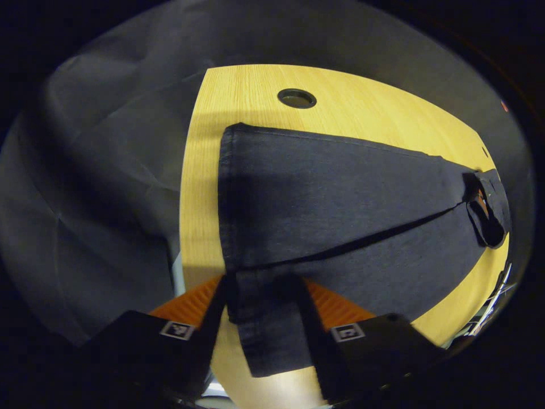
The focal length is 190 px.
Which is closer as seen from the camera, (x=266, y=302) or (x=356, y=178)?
(x=266, y=302)

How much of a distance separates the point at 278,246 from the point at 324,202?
60 mm

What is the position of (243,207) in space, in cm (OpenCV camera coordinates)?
(-2.4, 0.3, 14.8)

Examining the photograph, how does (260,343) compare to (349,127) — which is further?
(349,127)

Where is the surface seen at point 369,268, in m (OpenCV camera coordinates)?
(0.090, 0.066, 0.141)

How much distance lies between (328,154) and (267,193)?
8.9 cm

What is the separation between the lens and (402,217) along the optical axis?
0.165m

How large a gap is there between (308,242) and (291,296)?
0.052 metres

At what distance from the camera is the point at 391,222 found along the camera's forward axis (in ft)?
0.524

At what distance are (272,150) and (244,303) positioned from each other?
0.161 meters

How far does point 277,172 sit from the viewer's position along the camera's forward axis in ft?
0.534

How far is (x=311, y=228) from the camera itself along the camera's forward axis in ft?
0.480

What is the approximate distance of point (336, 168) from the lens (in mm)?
172

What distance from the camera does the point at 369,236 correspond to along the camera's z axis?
0.497 ft

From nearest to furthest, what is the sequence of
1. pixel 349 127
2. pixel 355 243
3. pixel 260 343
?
pixel 260 343 → pixel 355 243 → pixel 349 127

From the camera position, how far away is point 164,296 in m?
0.549

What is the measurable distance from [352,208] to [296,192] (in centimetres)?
5.6

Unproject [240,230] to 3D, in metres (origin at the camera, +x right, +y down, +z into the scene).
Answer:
(-0.025, 0.023, 0.141)

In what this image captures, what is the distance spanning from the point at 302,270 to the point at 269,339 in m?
0.076

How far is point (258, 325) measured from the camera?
11.5cm

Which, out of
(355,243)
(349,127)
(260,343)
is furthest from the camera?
(349,127)

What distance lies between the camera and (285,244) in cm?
14.0
